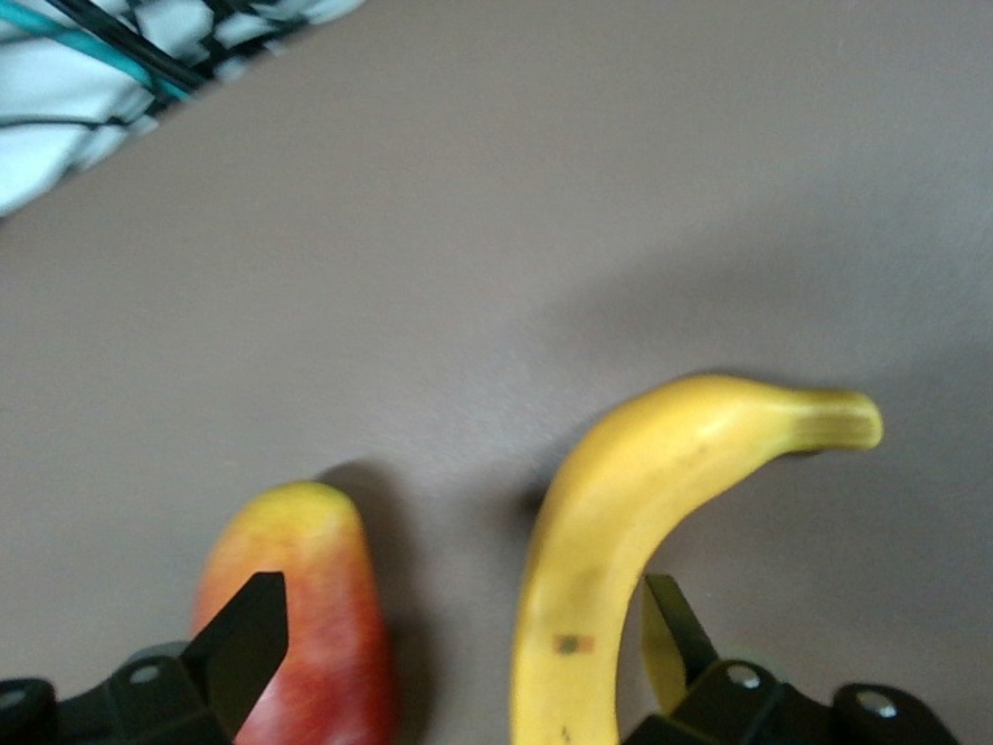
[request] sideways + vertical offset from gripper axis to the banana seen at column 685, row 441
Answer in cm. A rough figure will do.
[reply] Adjust 6 cm to the right and 4 cm up.
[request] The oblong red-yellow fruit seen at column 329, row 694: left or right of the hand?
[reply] Easy: left.
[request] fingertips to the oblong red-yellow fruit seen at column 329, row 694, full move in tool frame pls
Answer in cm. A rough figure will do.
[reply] The fingertips will meet the oblong red-yellow fruit seen at column 329, row 694 after a gripper-frame move of 4 cm to the left, 3 cm down and 1 cm forward.
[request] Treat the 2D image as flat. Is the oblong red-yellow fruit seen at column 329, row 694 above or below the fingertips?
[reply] The oblong red-yellow fruit seen at column 329, row 694 appears below the fingertips in the 2D image.
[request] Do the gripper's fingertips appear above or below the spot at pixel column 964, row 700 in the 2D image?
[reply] In the 2D image, the gripper's fingertips are above the spot at pixel column 964, row 700.
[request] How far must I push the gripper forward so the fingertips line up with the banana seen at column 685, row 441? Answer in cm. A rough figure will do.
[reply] 1 cm from the fingertips.
